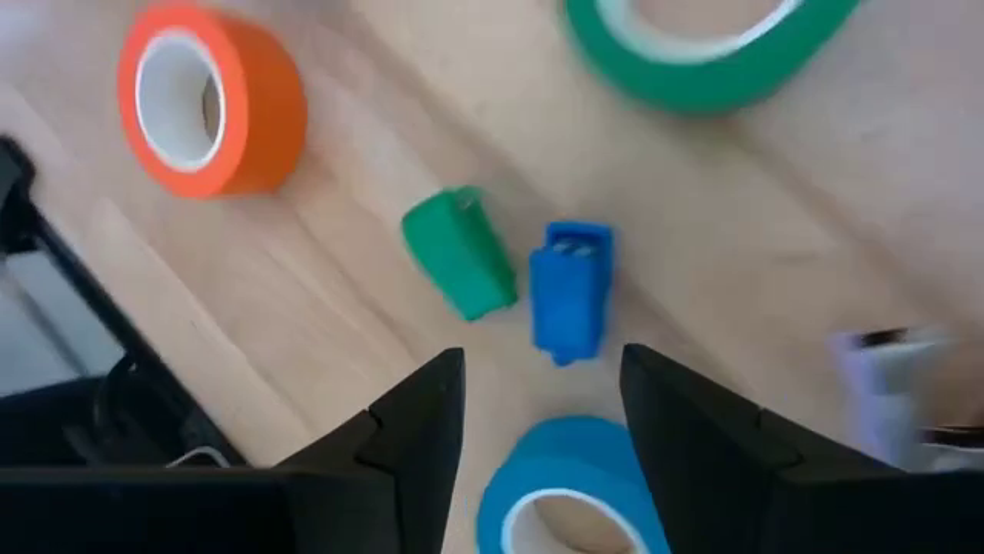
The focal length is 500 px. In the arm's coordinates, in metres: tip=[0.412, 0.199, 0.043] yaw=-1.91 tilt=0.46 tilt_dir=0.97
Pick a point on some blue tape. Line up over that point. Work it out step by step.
Blue tape: at (572, 491)
Spot straight below the gripper: (576, 328)
Offset right in the image ≈ 0.002 m
Offset up in the image ≈ -0.047 m
Image right, in the arm's axes = (cos(yaw), sin(yaw)) = (cos(-1.91), sin(-1.91)) = (-0.333, -0.943)
Image up, in the arm's axes = (-sin(yaw), cos(yaw)) = (0.943, -0.333)
Move = offset right × image right + offset up × image up = 0.002 × (-0.333, -0.943) + (-0.047) × (0.943, -0.333) = (-0.045, 0.014) m
Target = tip + move = (0.412, 0.199) + (-0.045, 0.014) = (0.367, 0.213) m
Length of the move = √((-0.045)² + 0.014²) = 0.047 m
Lined up to begin with (within 0.02 m)? 0.047 ≥ 0.02, so no
